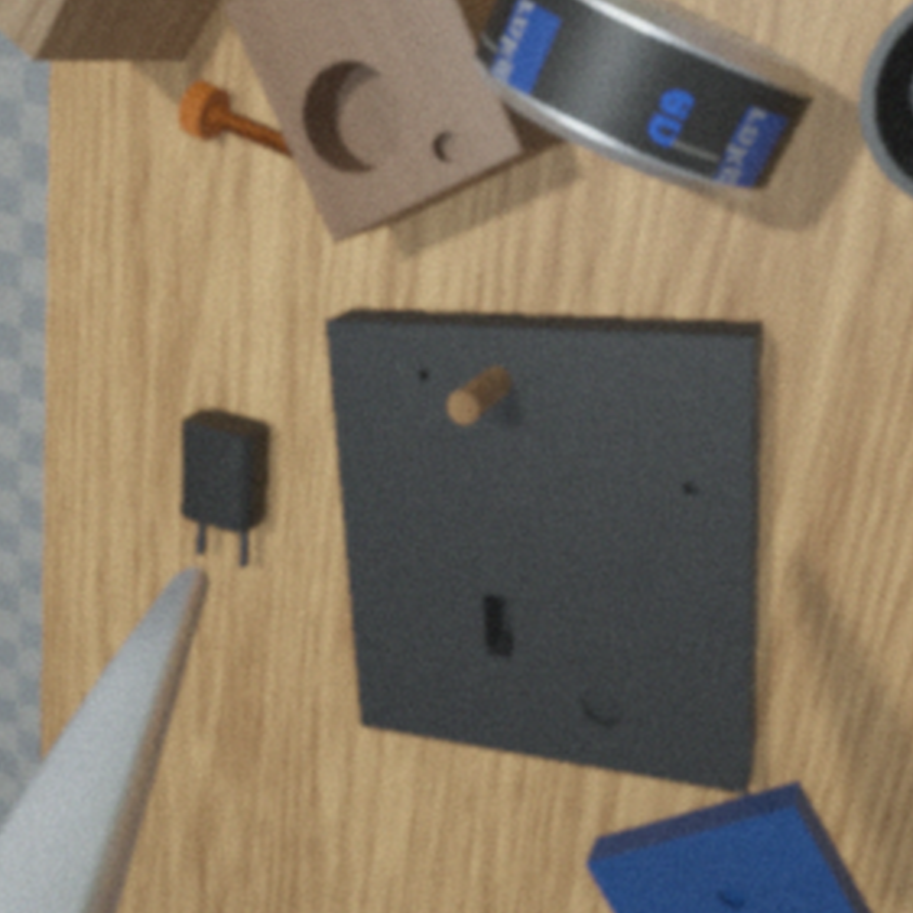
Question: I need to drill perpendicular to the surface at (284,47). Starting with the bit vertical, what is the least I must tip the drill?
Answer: 0°

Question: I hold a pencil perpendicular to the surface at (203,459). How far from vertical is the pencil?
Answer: 1°

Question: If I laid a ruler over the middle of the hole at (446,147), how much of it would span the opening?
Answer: 0.9 cm

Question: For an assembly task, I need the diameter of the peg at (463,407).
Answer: 1.0 cm

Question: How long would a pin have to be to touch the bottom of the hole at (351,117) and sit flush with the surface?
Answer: 2.0 cm

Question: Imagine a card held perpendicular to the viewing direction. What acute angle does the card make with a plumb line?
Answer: 60°

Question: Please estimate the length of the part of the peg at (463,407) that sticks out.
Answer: 2.9 cm

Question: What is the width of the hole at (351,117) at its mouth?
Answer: 3.2 cm

